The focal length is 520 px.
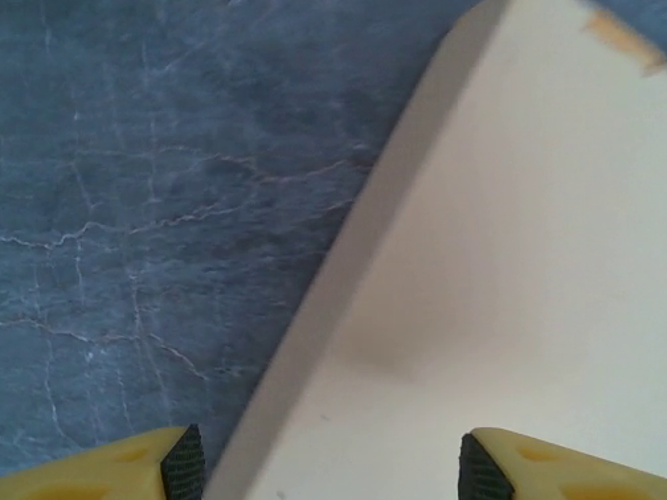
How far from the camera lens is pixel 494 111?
112 millimetres

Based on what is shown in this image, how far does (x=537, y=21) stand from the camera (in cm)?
11.2

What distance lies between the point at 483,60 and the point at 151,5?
85mm

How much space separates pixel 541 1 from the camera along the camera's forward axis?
112 millimetres

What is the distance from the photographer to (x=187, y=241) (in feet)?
0.459

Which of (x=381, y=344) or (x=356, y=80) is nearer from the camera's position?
(x=381, y=344)

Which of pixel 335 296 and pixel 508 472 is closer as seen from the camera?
pixel 508 472

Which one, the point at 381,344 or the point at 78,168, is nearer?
the point at 381,344

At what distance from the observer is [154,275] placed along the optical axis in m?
0.139

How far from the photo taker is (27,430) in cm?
13.5

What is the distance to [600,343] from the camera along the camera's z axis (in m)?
0.121

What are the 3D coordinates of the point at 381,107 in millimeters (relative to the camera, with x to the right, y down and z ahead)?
(14, -40, 148)

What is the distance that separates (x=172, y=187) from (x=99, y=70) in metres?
0.034

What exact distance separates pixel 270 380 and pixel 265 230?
4.1 centimetres

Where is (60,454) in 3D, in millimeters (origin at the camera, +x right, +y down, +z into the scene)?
(-74, 55, 137)

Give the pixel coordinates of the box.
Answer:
[530, 298]

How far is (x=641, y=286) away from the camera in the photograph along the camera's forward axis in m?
0.122

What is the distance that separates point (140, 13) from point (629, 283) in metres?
0.137
